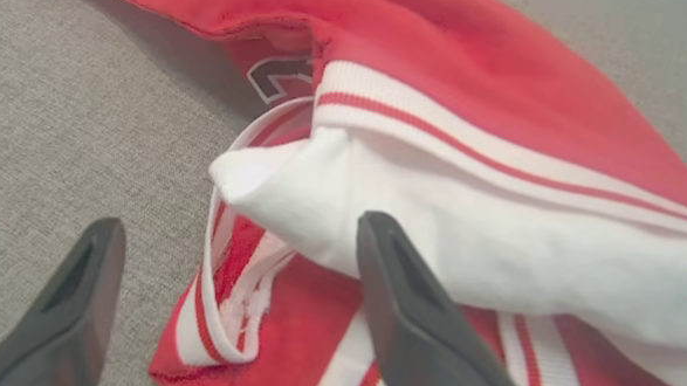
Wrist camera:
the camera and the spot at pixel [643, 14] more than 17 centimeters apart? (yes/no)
yes

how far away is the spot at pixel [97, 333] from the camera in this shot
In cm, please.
8.1 centimeters

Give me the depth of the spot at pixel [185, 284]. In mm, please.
162 millimeters

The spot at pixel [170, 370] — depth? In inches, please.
5.5 inches

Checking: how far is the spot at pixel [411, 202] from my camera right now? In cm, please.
11.7 centimeters

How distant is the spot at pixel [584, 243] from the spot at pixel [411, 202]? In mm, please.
31 millimeters

